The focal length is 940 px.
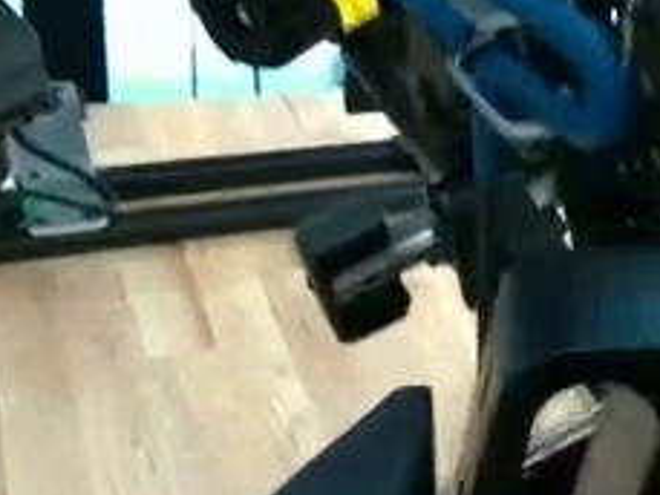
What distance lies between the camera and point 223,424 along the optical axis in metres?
0.57

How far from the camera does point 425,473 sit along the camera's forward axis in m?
0.09

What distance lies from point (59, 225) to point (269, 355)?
0.17m

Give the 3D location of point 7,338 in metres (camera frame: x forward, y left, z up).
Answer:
(0.615, 0.198, -0.057)

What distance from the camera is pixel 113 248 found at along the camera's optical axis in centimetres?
68.7

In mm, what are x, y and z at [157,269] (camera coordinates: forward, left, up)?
(675, 117, -15)

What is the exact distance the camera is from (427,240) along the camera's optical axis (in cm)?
31.7

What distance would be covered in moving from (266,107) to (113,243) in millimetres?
218

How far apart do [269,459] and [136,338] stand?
12.8cm

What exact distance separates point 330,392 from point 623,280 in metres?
0.52

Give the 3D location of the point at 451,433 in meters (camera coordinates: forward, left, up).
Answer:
(0.580, -0.077, -0.117)

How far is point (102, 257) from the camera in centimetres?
68.1

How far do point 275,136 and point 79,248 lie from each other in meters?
0.20

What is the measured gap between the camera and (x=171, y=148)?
2.565 feet

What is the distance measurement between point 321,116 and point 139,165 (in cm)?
17.5

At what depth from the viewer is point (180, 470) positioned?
54.6 centimetres

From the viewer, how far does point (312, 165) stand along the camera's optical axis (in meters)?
0.77

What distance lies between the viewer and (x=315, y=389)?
1.970ft
